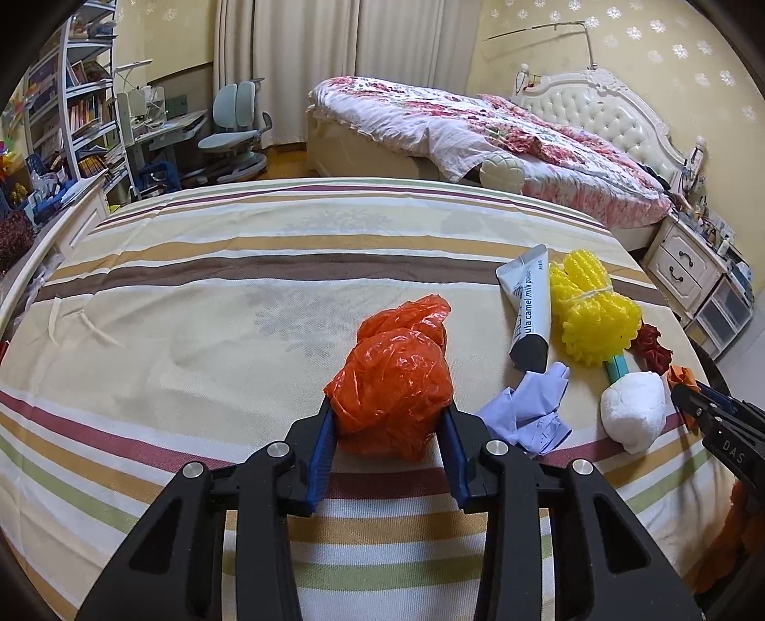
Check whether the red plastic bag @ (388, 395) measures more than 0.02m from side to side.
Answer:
Yes.
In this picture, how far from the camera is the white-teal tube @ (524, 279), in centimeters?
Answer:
About 16.5cm from the camera.
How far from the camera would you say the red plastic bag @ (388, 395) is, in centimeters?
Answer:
About 9.4cm.
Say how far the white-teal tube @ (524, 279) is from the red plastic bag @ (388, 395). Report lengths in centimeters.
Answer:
Roughly 12.1cm.
